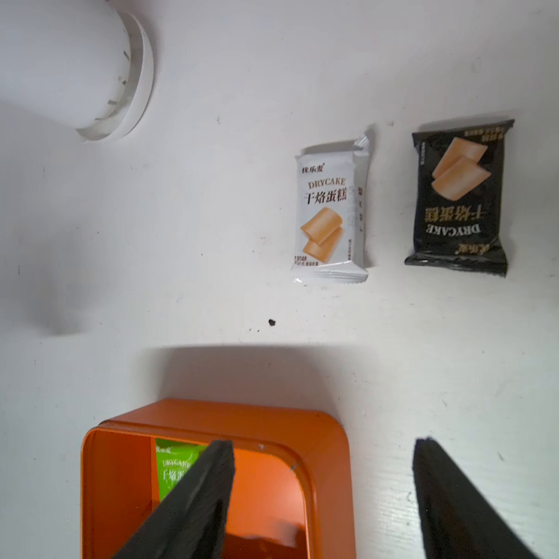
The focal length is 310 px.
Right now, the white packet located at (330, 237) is 131mm from the gripper tips.
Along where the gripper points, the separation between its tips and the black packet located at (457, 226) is 105mm.
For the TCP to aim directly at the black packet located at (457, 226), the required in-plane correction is 75mm right and 34mm up.
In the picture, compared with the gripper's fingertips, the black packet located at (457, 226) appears higher.
